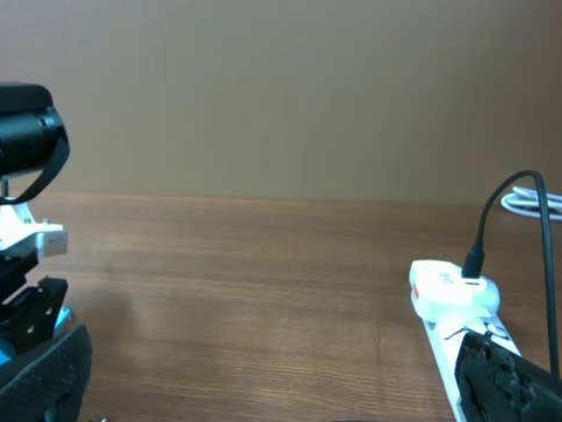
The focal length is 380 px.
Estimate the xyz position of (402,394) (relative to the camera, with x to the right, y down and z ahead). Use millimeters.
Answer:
(96, 145, 300)

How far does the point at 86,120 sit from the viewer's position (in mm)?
611

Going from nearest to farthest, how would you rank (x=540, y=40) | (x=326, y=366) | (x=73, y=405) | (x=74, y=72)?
(x=73, y=405), (x=326, y=366), (x=540, y=40), (x=74, y=72)

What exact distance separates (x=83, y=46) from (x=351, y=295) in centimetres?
52.6

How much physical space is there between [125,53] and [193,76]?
4.20 inches

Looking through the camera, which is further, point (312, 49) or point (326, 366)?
point (312, 49)

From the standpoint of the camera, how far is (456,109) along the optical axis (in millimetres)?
564

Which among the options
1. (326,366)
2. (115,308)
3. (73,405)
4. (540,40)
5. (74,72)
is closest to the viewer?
(73,405)

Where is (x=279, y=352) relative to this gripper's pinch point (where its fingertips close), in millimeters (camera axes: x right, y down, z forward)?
(0, 91, 244)

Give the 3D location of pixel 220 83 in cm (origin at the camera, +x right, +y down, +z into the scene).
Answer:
(-9.1, -19.2, 57.2)

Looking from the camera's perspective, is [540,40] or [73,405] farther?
[540,40]

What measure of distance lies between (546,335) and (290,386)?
0.250 meters

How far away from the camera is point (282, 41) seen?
539 millimetres

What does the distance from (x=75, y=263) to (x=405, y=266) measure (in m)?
0.407

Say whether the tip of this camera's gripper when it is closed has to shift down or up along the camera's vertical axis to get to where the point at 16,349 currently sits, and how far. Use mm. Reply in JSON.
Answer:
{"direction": "down", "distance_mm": 67}

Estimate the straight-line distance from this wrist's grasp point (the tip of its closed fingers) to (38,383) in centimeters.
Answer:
5.1

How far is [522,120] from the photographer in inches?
22.21

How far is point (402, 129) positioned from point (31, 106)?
482mm

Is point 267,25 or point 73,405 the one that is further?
point 267,25

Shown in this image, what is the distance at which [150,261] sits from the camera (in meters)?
0.469

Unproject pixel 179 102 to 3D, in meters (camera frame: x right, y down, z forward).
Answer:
(-0.158, -0.169, 0.588)

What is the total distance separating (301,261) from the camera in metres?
0.472

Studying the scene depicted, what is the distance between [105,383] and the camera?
1.001 ft

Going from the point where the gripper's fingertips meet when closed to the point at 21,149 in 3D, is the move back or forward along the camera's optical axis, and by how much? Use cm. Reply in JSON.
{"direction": "forward", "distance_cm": 17.5}

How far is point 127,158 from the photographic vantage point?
2.088ft

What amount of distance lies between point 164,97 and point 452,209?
491 mm

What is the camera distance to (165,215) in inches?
23.24
